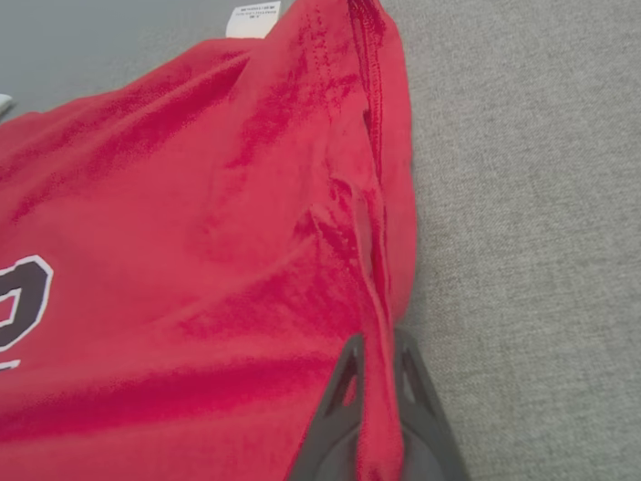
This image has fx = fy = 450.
quick q: the spot at (x=325, y=274) under 30cm from the cam?
yes

quick q: the spot at (x=12, y=381) under 40cm from the cam?
yes

quick q: the spot at (x=24, y=412) under 9cm from the cam?
no

quick q: the spot at (x=607, y=160) under 9cm from the cam?
no

